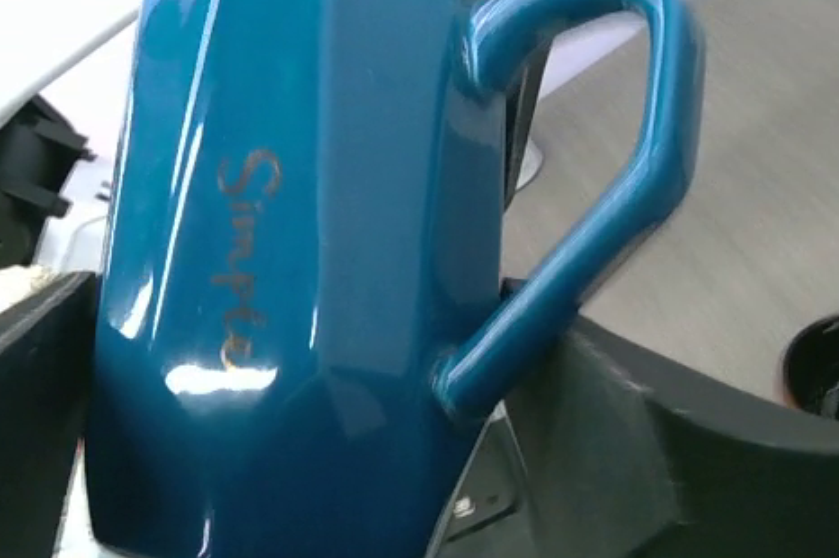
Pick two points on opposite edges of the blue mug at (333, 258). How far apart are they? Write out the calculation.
Actual span ≈ 7.7 cm
Edges: (109, 234), (587, 287)
Span in the image = √((587 − 109)² + (287 − 234)²) = 481 px
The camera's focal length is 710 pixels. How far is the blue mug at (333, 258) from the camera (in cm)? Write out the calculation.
Depth = focal length × actual span / span in the image = 710 × 7.7 / 481 = 11.4 cm
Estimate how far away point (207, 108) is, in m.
0.12
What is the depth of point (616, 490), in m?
0.09
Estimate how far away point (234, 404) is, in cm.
10.5
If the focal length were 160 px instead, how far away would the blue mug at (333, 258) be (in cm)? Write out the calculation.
Depth = focal length × actual span / span in the image = 160 × 7.7 / 481 = 2.6 cm
